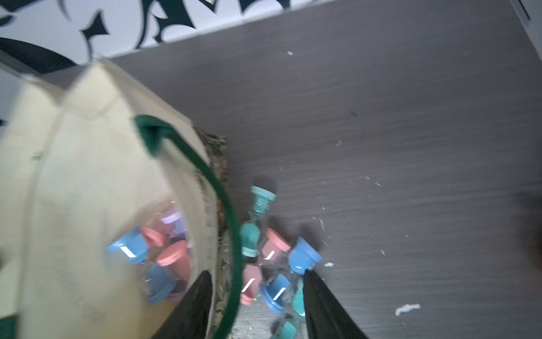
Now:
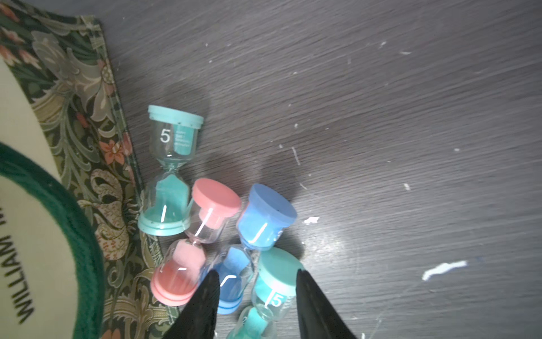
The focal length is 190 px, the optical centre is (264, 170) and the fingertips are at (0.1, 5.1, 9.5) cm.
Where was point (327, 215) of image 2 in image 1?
[338, 263]
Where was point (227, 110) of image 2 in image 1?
[286, 193]
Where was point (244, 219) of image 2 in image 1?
[291, 254]
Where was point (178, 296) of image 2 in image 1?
[249, 299]
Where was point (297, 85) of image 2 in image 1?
[325, 188]
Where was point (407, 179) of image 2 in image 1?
[382, 248]
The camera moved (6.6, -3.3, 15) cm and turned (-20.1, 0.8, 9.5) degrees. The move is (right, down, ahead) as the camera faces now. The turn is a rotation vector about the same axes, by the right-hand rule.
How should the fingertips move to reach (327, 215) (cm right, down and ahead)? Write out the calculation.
In image 1: (338, 263)
Lens distortion: small, but non-square pixels can throw off triangulation
Estimated depth: about 17.1 cm
Right of the camera: about 5.7 cm
Down from the camera: about 3.8 cm
Offset = (right, down, depth) - fingertips = (5.7, 3.8, 17.1) - (0.1, 5.1, 9.5) = (5.6, -1.3, 7.6) cm
Between the fingers? no
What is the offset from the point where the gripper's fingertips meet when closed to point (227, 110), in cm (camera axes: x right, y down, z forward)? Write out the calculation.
In image 1: (286, 193)
Lens distortion: small
Corrected for the turn = (286, 193) rotated by (20.1, -0.8, -9.5) degrees = (282, 122)
Shift in x = 282 - 227 = 55 px
Pixels from centre = 282 - 264 = 18 px
Depth = (focal length * move right - pixels from centre * move ahead) / shift = (190 * 6.6 - 18 * 15) / 55 = (1254 - 270) / 55 = 984 / 55 = 17.9 cm
Right of the camera: about -3.4 cm
Down from the camera: about -5.2 cm
Offset = (right, down, depth) - fingertips = (-3.4, -5.2, 17.9) - (0.1, 5.1, 9.5) = (-3.5, -10.3, 8.4) cm
Between the fingers? no
